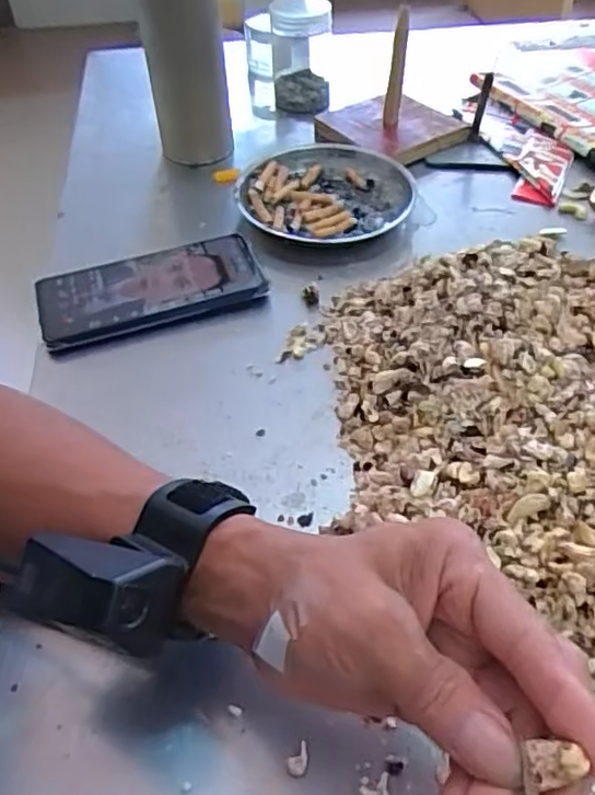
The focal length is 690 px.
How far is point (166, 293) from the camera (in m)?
0.491
